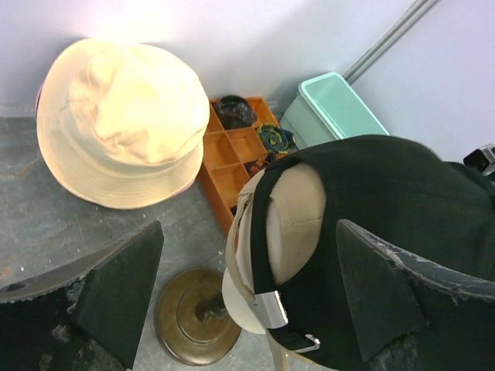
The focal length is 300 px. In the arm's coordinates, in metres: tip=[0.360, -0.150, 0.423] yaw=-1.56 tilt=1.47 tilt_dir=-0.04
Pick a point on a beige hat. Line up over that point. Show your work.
Beige hat: pixel (122, 115)
Where the gripper would land: (125, 328)
Error right in the picture ~ -0.078 m
Error up in the picture ~ 0.186 m
Picture right, in the arm's axes = (cos(yaw), sin(yaw)) = (cos(-1.56), sin(-1.56)) = (0.011, -1.000)
Picture up, in the arm's axes = (-sin(yaw), cos(yaw)) = (1.000, 0.011)
Move = error right * picture right + error up * picture up = -0.078 * (0.011, -1.000) + 0.186 * (1.000, 0.011) = (0.185, 0.080) m
Goal = tip + move = (0.360, -0.150) + (0.185, 0.080) = (0.545, -0.070) m
Distance to move = sqrt(0.185**2 + 0.080**2) = 0.202 m
Already lined up (within 0.02 m)? 0.202 >= 0.02, so no
